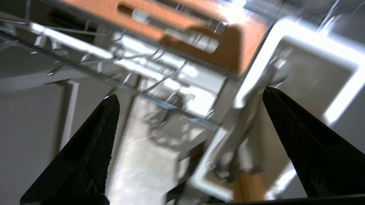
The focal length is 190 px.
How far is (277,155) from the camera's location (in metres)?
0.171

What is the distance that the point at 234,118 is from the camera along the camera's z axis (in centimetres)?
15.7

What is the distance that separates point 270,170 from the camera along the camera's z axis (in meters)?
0.175

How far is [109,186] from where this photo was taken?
98.4 centimetres

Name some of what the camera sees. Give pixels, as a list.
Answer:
- white rectangular caddy (313, 56)
- slim silver fork (242, 128)

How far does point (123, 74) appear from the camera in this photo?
22.88 inches
